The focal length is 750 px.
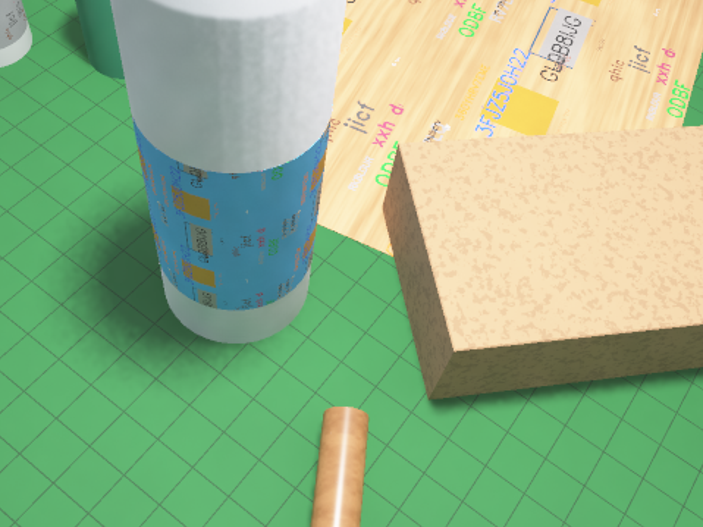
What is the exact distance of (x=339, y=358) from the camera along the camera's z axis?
17.17 inches

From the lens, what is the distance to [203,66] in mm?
257

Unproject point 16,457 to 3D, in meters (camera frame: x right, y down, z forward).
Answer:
(-0.174, 0.101, 0.384)

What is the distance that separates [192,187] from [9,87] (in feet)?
0.922

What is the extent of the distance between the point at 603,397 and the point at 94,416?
0.957ft

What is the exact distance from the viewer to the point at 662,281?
16.23 inches

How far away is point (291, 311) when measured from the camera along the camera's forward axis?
433 millimetres

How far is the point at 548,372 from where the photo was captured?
0.422 m

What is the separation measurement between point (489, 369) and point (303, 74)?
7.97 inches

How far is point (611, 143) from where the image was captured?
46.5cm

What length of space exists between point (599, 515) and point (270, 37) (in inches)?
12.10

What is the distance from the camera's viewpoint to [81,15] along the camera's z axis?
1.638ft

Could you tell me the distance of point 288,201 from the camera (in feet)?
1.100

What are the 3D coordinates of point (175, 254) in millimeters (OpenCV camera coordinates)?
(-88, -4, 371)

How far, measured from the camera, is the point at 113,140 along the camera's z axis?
50.4 cm

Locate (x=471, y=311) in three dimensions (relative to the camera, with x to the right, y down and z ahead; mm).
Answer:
(62, 25, 387)
